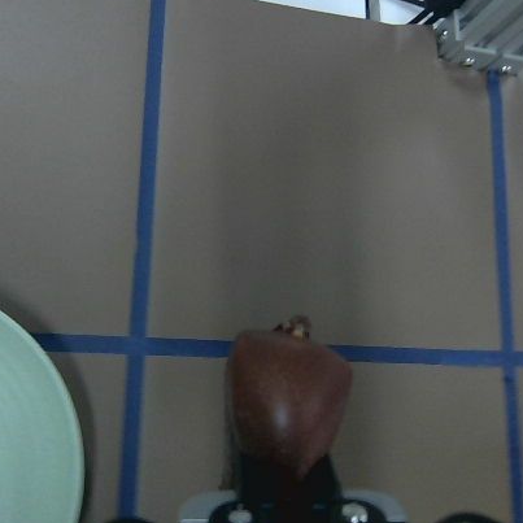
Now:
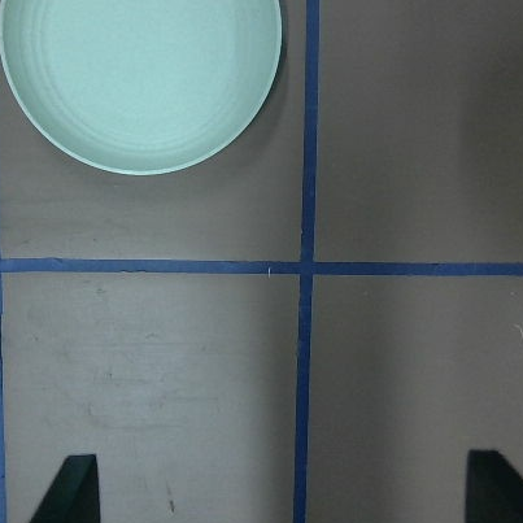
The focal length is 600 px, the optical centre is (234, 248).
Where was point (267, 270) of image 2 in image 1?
out of view
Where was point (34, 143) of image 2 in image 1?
out of view
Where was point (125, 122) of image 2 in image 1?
out of view
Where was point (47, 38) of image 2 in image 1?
out of view
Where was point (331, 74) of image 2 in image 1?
out of view
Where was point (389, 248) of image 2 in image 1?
out of view
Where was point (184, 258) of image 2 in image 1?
out of view
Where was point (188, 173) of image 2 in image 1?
out of view
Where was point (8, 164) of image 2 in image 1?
out of view
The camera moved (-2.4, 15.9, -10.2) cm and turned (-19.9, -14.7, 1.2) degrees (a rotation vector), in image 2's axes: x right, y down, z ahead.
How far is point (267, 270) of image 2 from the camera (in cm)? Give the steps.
Same point in image 1: out of view, so can't triangulate
Depth ≈ 46.7 cm
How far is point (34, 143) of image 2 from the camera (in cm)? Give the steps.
Same point in image 1: out of view, so can't triangulate
Depth ≈ 45.7 cm
